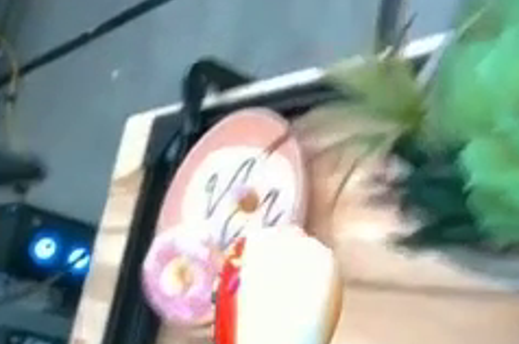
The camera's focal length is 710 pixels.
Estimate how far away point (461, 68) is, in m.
0.254
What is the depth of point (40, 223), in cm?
216.7
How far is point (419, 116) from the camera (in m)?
0.269
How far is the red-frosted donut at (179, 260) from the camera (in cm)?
59.4
